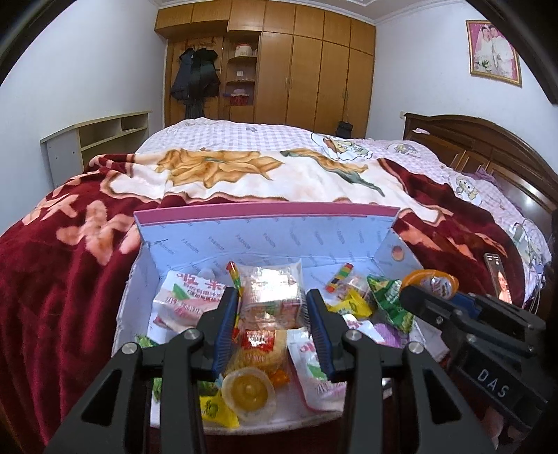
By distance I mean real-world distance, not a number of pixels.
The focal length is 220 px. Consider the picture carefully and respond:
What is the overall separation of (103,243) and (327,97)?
119.02 inches

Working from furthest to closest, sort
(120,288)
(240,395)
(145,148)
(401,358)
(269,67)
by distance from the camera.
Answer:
(269,67) > (145,148) > (120,288) > (240,395) > (401,358)

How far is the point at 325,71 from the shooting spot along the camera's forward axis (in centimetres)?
212.5

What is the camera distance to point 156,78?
2063 millimetres

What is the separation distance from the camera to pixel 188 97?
8.091ft

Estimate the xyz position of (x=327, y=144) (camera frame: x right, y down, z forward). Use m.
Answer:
(0.262, -0.427, 0.872)

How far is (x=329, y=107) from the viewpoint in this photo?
7.961 ft

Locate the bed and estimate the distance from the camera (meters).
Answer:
(244, 134), 0.849 meters

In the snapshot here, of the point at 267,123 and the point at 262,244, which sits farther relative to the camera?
the point at 267,123

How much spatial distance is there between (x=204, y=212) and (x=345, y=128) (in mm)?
2941

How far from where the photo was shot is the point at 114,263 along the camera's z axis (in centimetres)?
20.1

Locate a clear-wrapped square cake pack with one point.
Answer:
[272,293]

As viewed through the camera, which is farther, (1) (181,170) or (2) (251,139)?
(2) (251,139)

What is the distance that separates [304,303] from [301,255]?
13.6 centimetres

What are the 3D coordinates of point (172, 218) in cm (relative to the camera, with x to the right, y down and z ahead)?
(-8.7, -1.8, 17.7)

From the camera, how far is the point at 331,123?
2.568 m

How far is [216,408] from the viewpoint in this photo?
0.109 metres

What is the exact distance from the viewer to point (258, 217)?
7.61 inches

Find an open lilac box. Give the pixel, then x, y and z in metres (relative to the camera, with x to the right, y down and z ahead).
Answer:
(265, 238), at (-0.004, -0.001, 0.211)

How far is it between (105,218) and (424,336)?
0.484m
